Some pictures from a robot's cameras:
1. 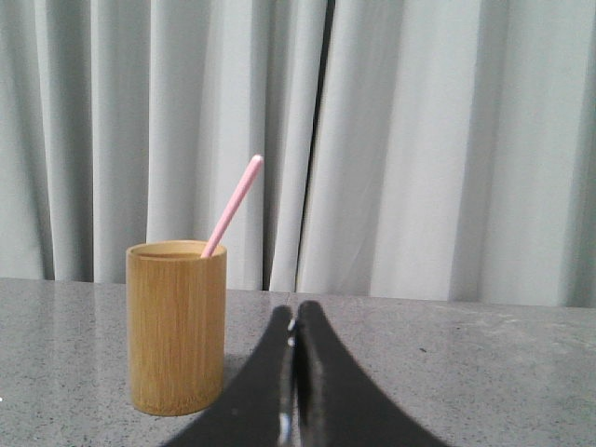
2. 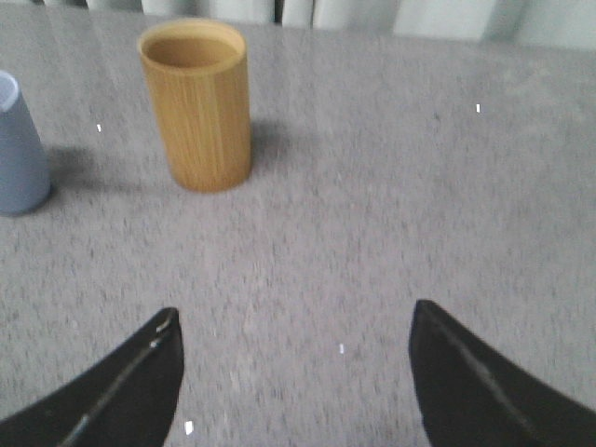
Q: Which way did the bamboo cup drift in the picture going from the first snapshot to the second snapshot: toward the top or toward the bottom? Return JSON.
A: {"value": "toward the top"}
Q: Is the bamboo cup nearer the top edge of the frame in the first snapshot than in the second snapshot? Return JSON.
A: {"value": "no"}
